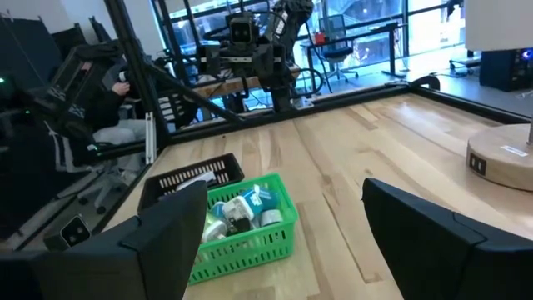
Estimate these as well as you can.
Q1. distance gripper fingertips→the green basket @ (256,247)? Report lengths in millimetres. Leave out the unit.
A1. 203

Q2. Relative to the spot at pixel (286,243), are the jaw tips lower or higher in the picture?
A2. higher

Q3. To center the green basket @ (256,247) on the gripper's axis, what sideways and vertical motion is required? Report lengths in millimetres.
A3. left 21; down 146

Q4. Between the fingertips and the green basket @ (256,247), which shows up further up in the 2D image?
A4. the fingertips

